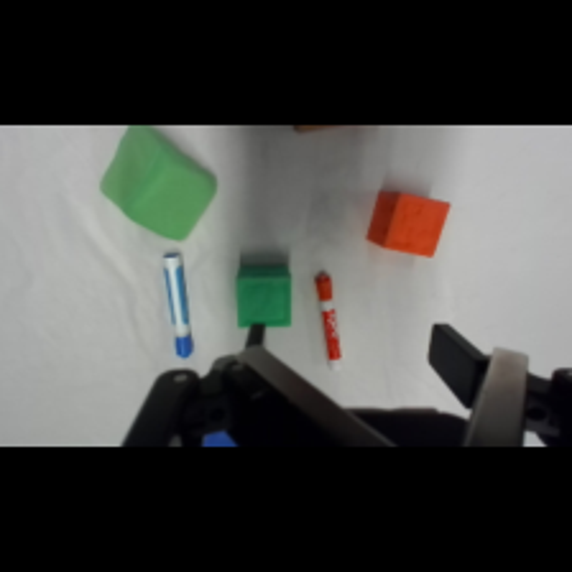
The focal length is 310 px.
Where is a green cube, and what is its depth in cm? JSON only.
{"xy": [162, 190], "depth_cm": 28.4}
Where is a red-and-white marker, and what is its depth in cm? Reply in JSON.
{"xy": [325, 284], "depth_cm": 35.3}
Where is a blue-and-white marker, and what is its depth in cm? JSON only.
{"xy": [174, 264], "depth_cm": 33.2}
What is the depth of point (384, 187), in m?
0.34
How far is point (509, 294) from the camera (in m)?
0.39
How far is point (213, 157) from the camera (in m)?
0.32
